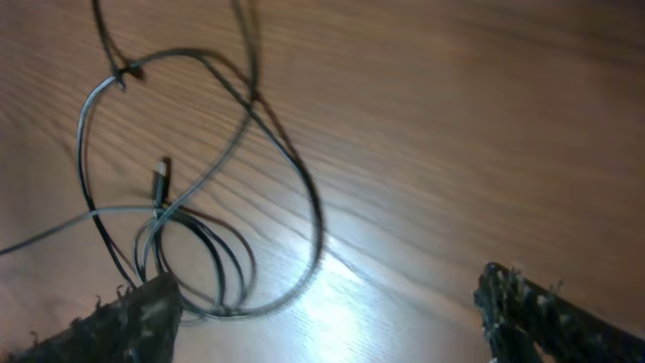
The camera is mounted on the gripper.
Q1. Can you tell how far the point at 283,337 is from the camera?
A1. Looks like 294 mm.

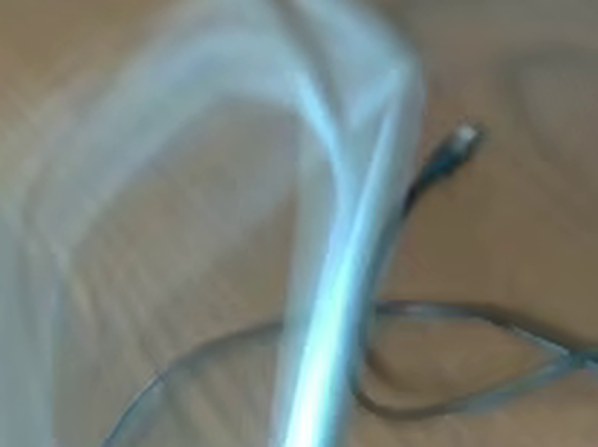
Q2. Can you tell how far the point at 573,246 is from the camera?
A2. Looks like 433 mm.

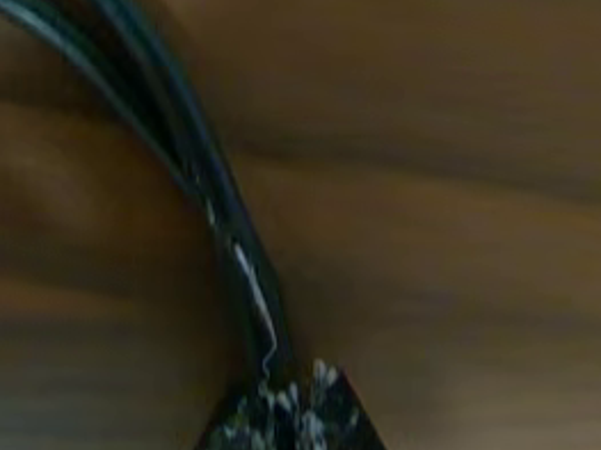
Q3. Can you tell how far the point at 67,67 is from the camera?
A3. Looks like 86 mm.

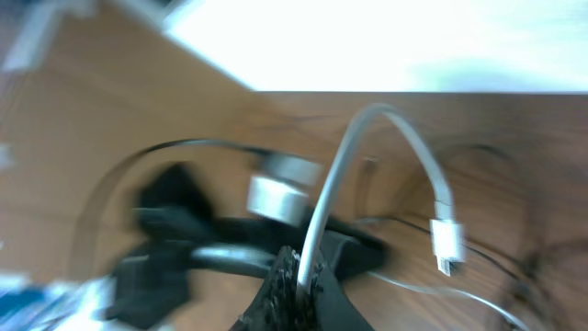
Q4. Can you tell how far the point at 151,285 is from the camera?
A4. Looks like 272 mm.

